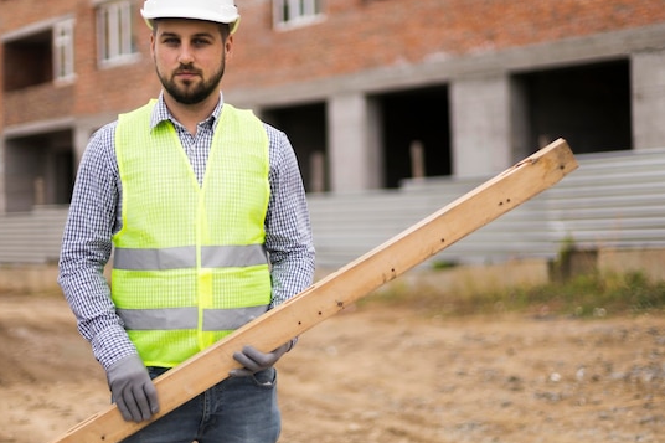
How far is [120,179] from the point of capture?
247cm

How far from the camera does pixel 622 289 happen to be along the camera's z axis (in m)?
10.6

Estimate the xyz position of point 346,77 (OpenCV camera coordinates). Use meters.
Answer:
(0.29, -2.88, 17.19)

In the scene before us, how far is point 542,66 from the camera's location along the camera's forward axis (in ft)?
47.2

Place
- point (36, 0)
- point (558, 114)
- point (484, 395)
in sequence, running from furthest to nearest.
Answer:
point (36, 0) → point (558, 114) → point (484, 395)

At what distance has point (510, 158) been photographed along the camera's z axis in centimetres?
1495

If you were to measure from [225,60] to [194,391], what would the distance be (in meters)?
0.97

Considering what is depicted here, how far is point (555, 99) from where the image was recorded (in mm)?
17207

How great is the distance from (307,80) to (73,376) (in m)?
10.3

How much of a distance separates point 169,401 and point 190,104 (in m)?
0.85

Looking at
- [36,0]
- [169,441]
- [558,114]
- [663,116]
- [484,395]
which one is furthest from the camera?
[36,0]

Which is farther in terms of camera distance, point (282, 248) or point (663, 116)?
point (663, 116)

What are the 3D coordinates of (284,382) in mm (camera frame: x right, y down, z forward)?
(-468, 1582, 8464)

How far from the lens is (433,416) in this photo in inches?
272

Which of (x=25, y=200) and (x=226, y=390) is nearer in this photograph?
(x=226, y=390)

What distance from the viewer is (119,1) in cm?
2309

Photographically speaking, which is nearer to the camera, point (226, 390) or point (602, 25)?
point (226, 390)

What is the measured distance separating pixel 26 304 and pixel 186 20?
52.8 ft

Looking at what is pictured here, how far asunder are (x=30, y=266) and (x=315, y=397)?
1672 cm

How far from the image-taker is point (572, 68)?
15158 millimetres

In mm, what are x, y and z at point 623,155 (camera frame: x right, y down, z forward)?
(3982, -900, 11756)

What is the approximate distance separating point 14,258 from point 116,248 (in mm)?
22500

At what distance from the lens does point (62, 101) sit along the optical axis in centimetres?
2494
